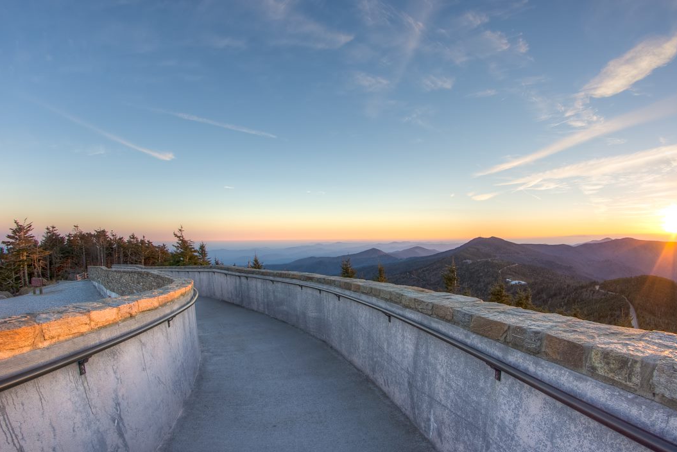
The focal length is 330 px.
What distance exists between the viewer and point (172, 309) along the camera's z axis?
4780mm

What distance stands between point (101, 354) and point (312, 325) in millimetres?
5170

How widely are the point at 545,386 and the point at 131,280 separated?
1369cm

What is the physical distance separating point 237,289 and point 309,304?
4838mm

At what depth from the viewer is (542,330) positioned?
2200 mm

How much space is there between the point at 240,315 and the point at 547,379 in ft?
29.9

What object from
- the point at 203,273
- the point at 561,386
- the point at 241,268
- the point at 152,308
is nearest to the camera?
the point at 561,386

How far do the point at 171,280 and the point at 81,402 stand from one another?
5.20 meters

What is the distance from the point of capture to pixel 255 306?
10.5 m

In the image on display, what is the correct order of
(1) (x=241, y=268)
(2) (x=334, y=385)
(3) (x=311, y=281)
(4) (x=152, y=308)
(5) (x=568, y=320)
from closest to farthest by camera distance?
(5) (x=568, y=320), (4) (x=152, y=308), (2) (x=334, y=385), (3) (x=311, y=281), (1) (x=241, y=268)

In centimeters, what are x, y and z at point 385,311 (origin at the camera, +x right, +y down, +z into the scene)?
(66, 117, 443)

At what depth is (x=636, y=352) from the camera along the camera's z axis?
1668 millimetres

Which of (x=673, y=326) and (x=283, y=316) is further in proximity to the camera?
(x=673, y=326)

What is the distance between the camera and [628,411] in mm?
1601

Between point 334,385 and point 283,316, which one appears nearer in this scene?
point 334,385

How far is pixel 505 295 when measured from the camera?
132 ft

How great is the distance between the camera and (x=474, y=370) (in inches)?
110

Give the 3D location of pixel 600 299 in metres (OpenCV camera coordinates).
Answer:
(51.54, 14.59, 61.77)

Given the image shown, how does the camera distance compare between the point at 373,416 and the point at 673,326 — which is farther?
the point at 673,326

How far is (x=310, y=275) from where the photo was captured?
7.98 m

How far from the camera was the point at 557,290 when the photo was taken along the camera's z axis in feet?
243

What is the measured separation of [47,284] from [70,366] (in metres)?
41.3

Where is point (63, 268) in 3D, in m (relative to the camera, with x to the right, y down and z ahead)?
(-40.93, 6.40, 50.60)
